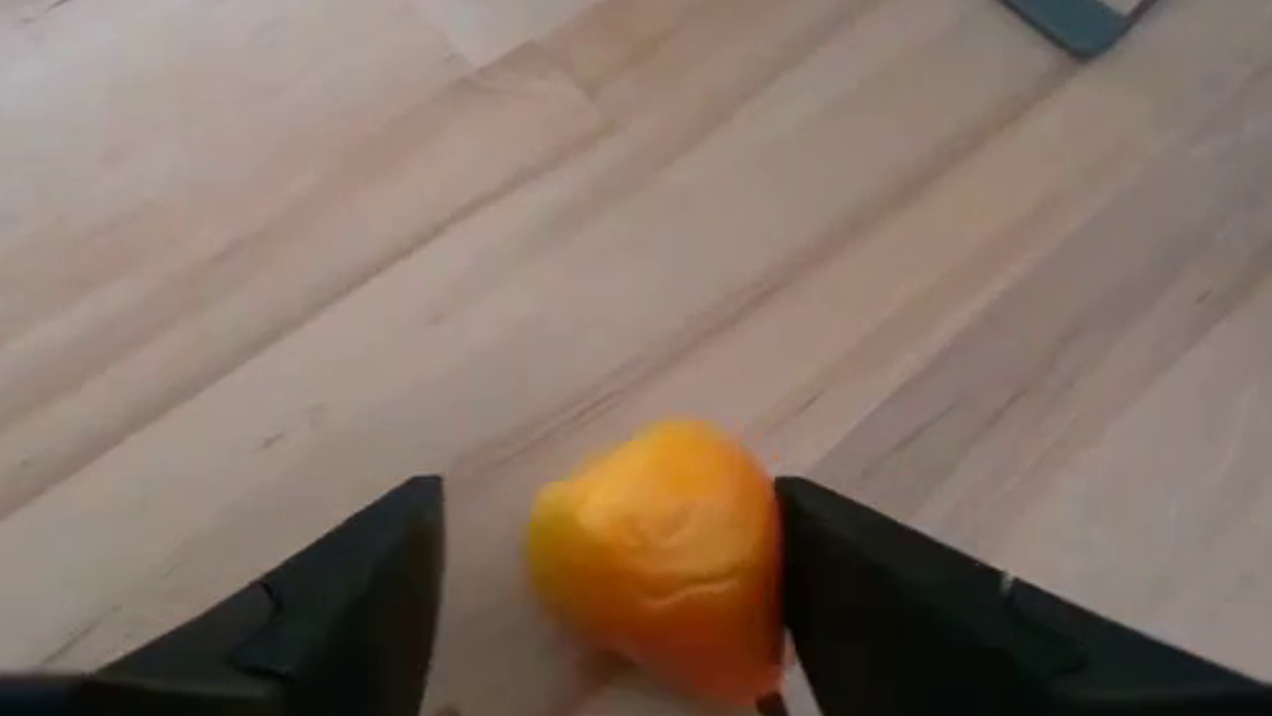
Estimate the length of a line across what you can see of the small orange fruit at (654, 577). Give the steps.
True size ≈ 2.9 cm
Edges: (649, 429), (659, 679)
Size in the image = √((659 − 649)² + (679 − 429)²) = 250 px
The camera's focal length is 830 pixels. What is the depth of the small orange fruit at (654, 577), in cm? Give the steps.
Depth = focal length × true size ÷ size in the image = 830 × 2.9 ÷ 250 = 9.6 cm
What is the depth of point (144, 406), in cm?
11.9
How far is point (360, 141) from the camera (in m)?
0.141
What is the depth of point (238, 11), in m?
0.151
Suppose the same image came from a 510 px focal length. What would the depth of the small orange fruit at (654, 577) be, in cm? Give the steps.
Depth = focal length × true size ÷ size in the image = 510 × 2.9 ÷ 250 = 5.9 cm
